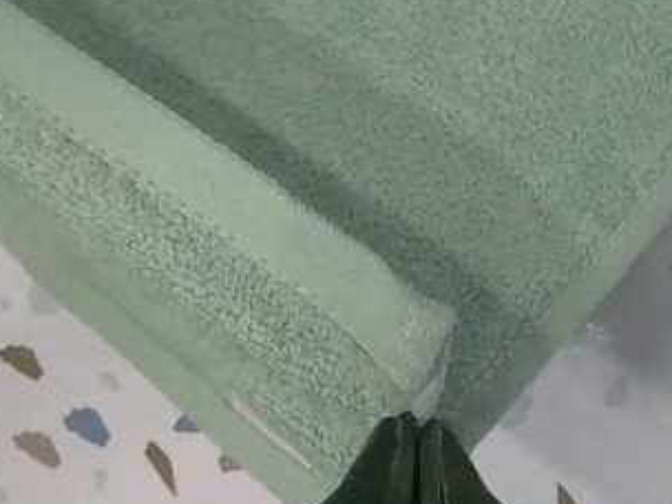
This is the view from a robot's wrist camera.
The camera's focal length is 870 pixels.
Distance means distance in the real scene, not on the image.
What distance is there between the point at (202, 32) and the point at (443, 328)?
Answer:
About 9.6 cm.
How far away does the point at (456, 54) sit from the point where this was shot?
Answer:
About 18.4 cm.
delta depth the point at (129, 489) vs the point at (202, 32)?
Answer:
About 8.1 cm.
